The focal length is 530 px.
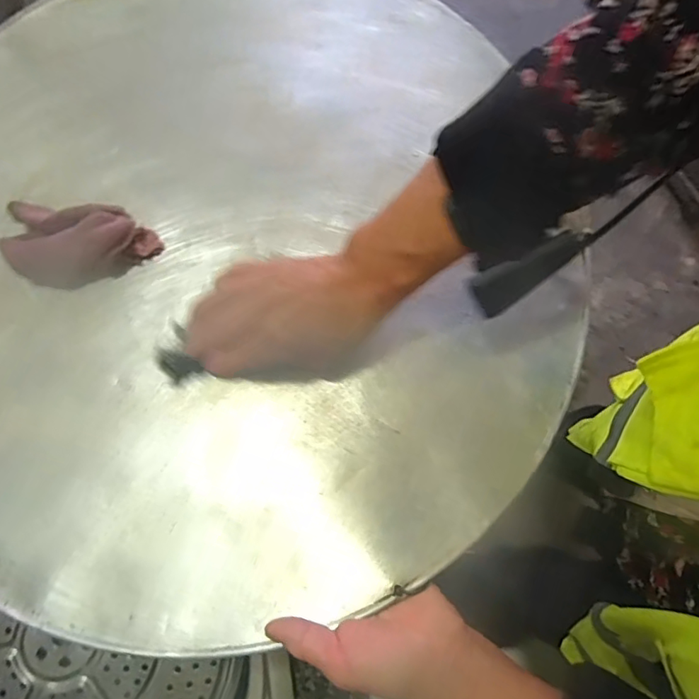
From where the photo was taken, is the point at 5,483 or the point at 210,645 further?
the point at 5,483

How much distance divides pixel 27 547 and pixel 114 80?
1.285 ft

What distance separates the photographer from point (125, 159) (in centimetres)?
46.9

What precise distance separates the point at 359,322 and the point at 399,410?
0.256ft

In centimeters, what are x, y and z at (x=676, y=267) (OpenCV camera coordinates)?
(87.8, -21.0, 143.6)

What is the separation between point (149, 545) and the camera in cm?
36.6

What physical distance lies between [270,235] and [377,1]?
0.24 m

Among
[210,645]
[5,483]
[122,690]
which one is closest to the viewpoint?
[210,645]

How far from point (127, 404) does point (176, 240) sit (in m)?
0.14

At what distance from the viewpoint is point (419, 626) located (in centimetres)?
31.6

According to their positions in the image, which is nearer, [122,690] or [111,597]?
[111,597]

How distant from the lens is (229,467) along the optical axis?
1.247ft

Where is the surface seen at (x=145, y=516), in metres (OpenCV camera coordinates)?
(-0.145, 0.121, 0.372)

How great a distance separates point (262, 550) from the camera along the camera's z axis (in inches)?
14.17

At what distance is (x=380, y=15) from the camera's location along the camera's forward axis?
1.634 feet

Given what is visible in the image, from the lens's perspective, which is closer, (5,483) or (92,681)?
(5,483)

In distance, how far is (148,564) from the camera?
0.36 metres

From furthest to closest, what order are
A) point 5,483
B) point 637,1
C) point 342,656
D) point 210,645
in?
point 5,483 → point 210,645 → point 342,656 → point 637,1

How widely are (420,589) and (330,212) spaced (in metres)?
0.30

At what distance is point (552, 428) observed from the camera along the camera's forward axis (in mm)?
376

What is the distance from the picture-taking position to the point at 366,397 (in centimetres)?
39.3

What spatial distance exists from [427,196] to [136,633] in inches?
13.25

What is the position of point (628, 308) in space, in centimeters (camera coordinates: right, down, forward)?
(72.6, -9.9, 138.1)
